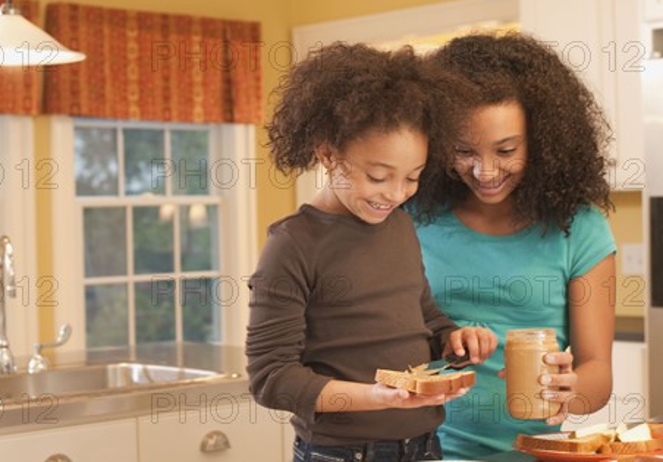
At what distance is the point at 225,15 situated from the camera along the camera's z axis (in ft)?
19.4

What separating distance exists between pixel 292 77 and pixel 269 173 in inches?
159

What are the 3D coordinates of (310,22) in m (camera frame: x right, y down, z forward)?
(-0.10, -0.98, 6.15)

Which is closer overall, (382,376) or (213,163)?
(382,376)

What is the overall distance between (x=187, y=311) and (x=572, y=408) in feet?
12.9

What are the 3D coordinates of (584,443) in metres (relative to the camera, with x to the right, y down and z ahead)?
(0.35, 0.30, 1.83)

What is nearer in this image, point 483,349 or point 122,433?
point 483,349

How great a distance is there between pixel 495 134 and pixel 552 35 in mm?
2728

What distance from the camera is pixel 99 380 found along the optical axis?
3.94 m

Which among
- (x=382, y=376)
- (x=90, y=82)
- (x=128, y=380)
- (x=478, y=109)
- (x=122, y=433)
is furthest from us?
(x=90, y=82)

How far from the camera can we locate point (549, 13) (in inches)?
184

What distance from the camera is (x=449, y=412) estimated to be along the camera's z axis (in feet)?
6.98

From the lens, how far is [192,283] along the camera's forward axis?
19.2 feet

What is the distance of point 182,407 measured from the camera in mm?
3312

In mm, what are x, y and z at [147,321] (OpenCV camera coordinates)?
(-803, 397, 5676)

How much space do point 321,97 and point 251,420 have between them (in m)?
1.72

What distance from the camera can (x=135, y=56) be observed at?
5423mm

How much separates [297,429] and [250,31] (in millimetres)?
4173

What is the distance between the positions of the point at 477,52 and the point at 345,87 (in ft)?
1.12

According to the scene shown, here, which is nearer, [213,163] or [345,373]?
[345,373]

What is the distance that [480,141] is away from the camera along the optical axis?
2.07 meters

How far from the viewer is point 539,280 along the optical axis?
2110 millimetres

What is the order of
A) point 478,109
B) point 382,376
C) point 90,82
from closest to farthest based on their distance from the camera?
point 382,376 < point 478,109 < point 90,82
